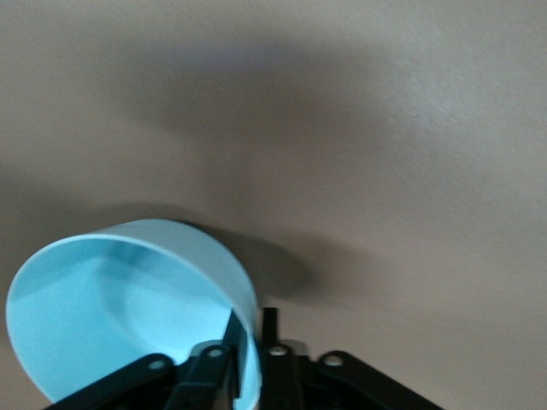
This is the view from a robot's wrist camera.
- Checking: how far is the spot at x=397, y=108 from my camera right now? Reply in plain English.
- Measured from the camera, the spot at x=397, y=108 is 5.6 inches away.
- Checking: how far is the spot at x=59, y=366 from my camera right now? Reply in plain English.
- Measured from the camera, the spot at x=59, y=366 is 6.6 inches away.
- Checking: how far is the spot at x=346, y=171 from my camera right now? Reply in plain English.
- Measured from the camera, the spot at x=346, y=171 is 6.0 inches away.
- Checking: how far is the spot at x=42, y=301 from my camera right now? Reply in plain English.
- Measured from the camera, the spot at x=42, y=301 is 6.3 inches away.
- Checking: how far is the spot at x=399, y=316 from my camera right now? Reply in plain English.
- Measured from the camera, the spot at x=399, y=316 is 6.9 inches away.
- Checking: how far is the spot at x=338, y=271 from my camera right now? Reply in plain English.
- Measured from the camera, the spot at x=338, y=271 is 6.7 inches away.
